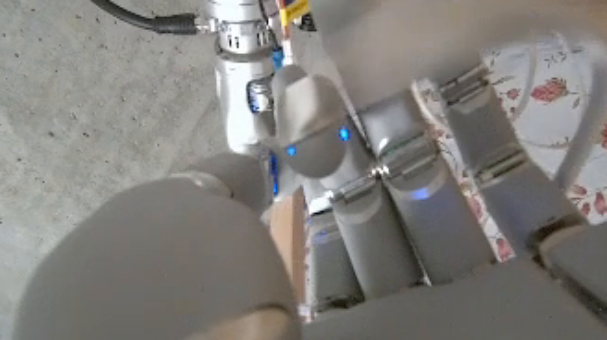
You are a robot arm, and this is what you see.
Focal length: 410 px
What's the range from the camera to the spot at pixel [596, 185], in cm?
approx. 45.3 cm
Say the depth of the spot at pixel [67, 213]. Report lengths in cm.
approx. 82.6 cm
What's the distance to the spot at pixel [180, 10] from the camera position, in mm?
approx. 794 mm
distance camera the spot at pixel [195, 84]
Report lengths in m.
approx. 0.850 m
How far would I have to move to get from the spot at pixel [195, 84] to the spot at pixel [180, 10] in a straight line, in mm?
approx. 129 mm
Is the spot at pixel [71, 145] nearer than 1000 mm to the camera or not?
yes
